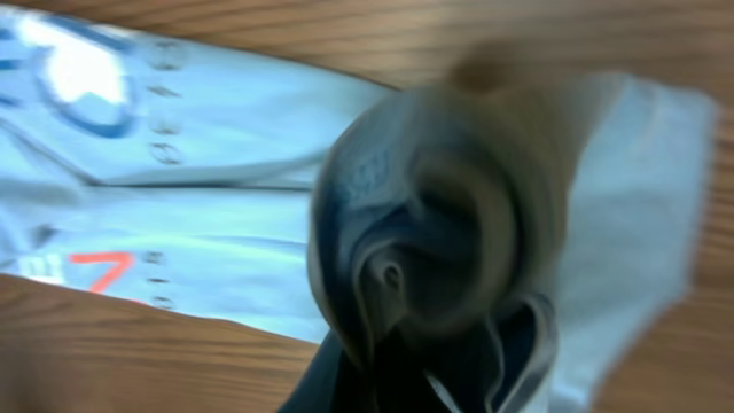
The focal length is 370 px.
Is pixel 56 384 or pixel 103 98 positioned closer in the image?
pixel 103 98

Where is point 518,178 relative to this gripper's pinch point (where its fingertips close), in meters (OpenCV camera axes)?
(0.066, -0.046, 0.064)

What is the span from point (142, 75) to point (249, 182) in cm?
7.4

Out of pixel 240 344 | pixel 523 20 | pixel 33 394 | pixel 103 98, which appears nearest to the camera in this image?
pixel 523 20

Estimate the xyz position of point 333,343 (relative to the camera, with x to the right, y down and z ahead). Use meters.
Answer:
(-0.006, 0.029, 0.078)

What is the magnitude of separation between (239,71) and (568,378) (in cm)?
23.5

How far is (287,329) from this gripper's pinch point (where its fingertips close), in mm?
164

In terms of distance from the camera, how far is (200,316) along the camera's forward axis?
10.03 inches

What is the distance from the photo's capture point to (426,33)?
0.160 m

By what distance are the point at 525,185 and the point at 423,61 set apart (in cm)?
7.0

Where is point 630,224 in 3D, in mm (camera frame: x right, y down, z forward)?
(120, 9, 166)

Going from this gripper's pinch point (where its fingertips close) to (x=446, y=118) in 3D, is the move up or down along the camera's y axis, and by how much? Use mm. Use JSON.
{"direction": "up", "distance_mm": 71}

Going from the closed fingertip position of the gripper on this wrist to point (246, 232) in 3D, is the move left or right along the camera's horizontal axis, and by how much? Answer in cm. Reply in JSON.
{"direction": "left", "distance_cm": 6.8}

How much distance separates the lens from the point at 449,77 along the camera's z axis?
0.164 metres

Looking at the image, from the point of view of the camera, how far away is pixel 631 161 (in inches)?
6.08

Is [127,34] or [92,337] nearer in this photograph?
[127,34]

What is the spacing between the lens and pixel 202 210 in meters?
0.215

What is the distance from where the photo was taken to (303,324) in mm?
238

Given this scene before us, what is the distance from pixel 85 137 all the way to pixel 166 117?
0.193 feet

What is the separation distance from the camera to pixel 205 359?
277mm

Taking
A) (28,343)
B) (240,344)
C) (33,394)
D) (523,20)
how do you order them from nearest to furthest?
1. (523,20)
2. (240,344)
3. (28,343)
4. (33,394)

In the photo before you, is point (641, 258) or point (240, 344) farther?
point (240, 344)

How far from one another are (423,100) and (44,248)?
10.87 inches

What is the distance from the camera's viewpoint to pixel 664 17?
0.137 m

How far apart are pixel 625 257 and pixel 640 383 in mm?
77

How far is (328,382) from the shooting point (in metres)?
0.062

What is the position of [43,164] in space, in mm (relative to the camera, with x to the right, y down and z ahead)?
(-196, -25, 225)
